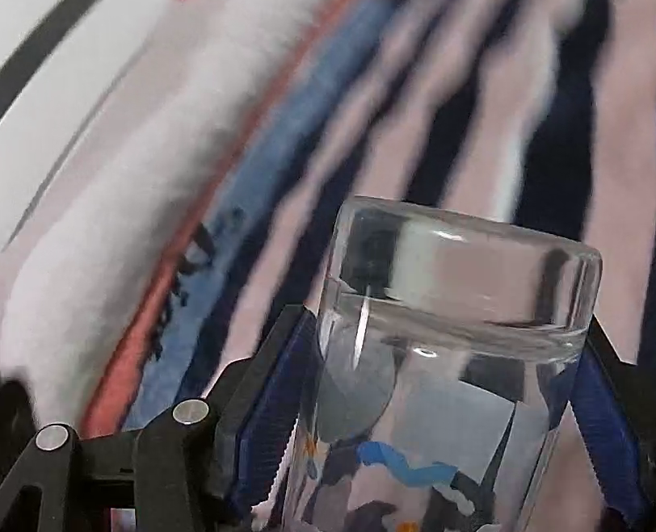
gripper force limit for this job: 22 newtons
What depth does the camera see the cup at pixel x=440, y=391 at? Answer in a sentence. The distance from the camera to the cup at pixel x=440, y=391 is 0.09 meters.
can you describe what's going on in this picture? a black gripper with blue pads is holding a clear, see-through container with colorful designs on it. behind it is striped fabric in pink, navy, white, blue and coral.
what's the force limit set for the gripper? 22 newtons
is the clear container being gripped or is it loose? gripped between the jaws
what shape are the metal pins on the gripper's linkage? they look round, like little flat discs.
